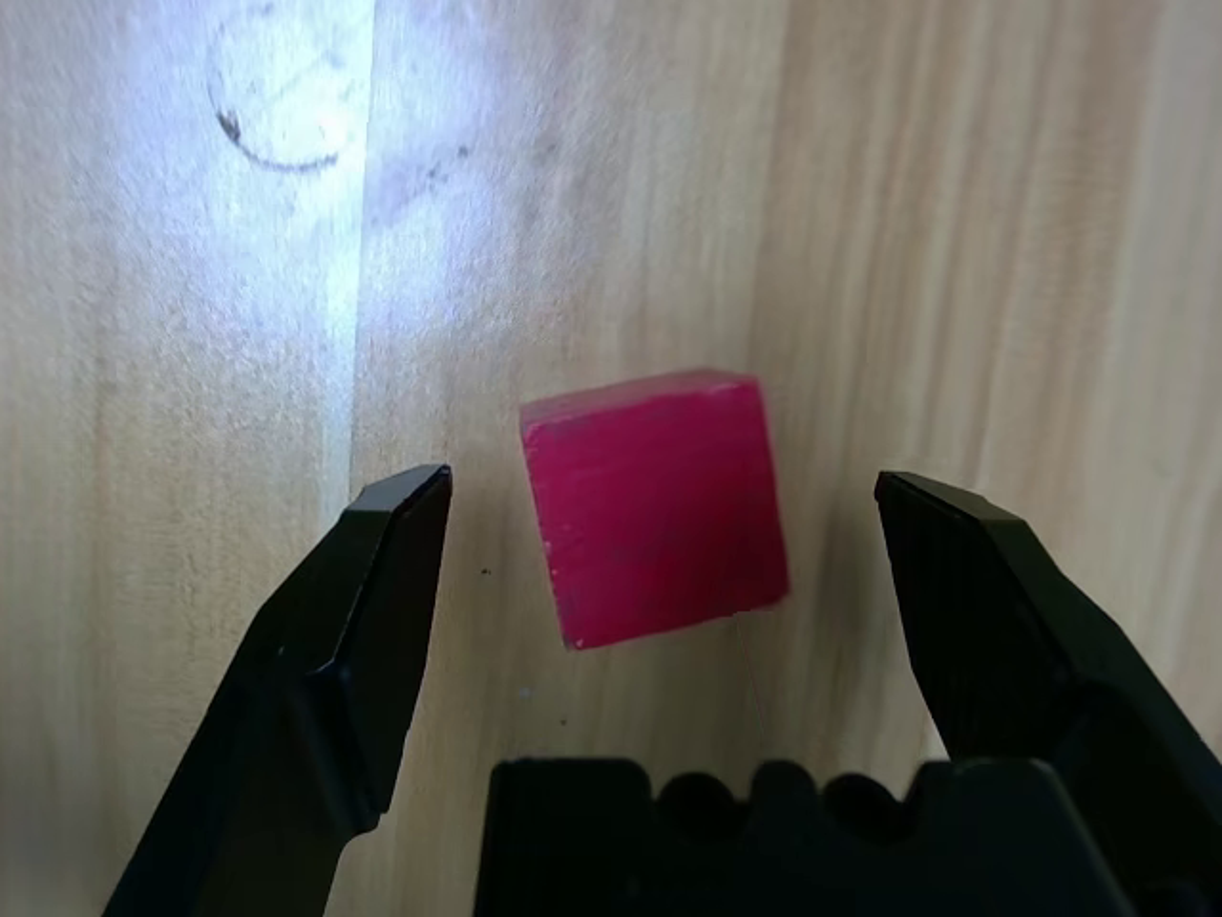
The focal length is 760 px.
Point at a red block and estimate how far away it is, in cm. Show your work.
Location: (659, 505)
Endpoints: (538, 529), (776, 482)
Size in pixels = √((776 - 538)² + (529 - 482)²) = 243 px
Real size ≈ 4.0 cm
Depth = focal length · real size / size in pixels = 760 · 4.0 / 243 = 12.5 cm
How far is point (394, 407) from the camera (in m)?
0.154
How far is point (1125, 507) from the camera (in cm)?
17.4
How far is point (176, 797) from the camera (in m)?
0.066
